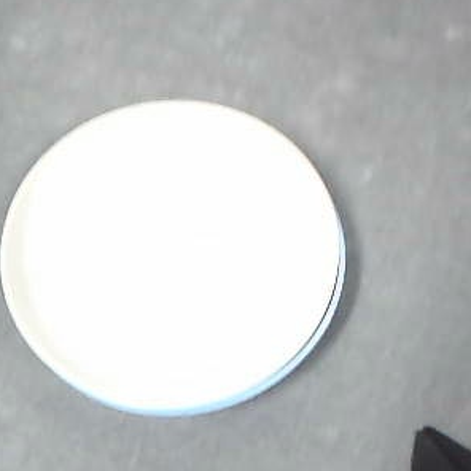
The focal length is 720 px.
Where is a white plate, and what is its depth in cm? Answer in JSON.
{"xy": [172, 252], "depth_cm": 46.1}
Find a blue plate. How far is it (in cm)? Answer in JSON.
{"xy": [331, 298], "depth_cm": 41.2}
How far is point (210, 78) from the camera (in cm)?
52.9
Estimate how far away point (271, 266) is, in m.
0.44
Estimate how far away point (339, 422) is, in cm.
40.1
